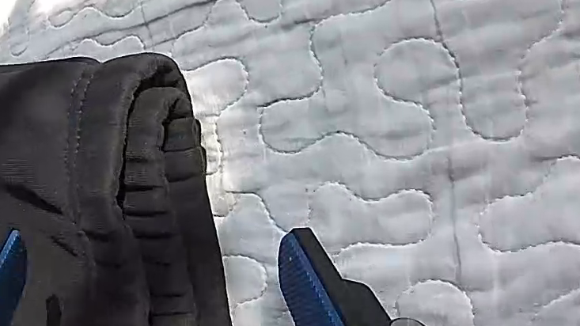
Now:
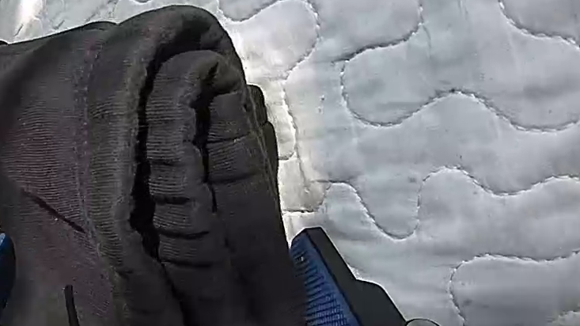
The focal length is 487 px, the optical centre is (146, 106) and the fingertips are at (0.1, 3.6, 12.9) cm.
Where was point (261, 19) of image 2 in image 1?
[204, 71]
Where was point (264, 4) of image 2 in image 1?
[208, 61]
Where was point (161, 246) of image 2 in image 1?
[128, 224]
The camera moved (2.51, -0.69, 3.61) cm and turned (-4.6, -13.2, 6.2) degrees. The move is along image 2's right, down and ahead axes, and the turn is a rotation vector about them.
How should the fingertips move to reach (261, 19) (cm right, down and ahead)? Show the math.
In image 1: (204, 71)
Lens distortion: small
With the camera's turn undone = (204, 71) rotated by (4.6, 13.2, -6.2) degrees = (317, 15)
Parallax in x = 317 − 261 = 56 px
Pixels from centre = 317 − 146 = 171 px
Depth = (focal length × move right − pixels from centre × move ahead) / parallax = (487 × 2.51 − 171 × 3.61) / 56 = (1222.37 − 617.31) / 56 = 605.06 / 56 = 10.8 cm
Right of the camera = (x − centre x) × depth / focal length = (261 − 146) × 10.8 / 487 = 2.6 cm
Down from the camera = (y − centre y) × depth / focal length = (19 − 106) × 10.8 / 487 = -1.9 cm
From the fingertips = (right, down, depth) − fingertips = (2.6, -1.9, 10.8) − (0.1, 3.6, 12.9) = (2.5, -5.5, -2.1) cm
Would closing now pinch that exact spot? no
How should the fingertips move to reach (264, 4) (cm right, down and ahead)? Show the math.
In image 1: (208, 61)
Lens distortion: small
With the camera's turn undone = (208, 61) rotated by (4.6, 13.2, -6.2) degrees = (321, 4)
Parallax in x = 321 − 264 = 57 px
Pixels from centre = 321 − 146 = 175 px
Depth = (focal length × move right − pixels from centre × move ahead) / parallax = (487 × 2.51 − 175 × 3.61) / 57 = (1222.37 − 631.75) / 57 = 590.62 / 57 = 10.4 cm
Right of the camera = (x − centre x) × depth / focal length = (264 − 146) × 10.4 / 487 = 2.5 cm
Down from the camera = (y − centre y) × depth / focal length = (4 − 106) × 10.4 / 487 = -2.2 cm
From the fingertips = (right, down, depth) − fingertips = (2.5, -2.2, 10.4) − (0.1, 3.6, 12.9) = (2.4, -5.8, -2.5) cm
Would closing now pinch that exact spot? no
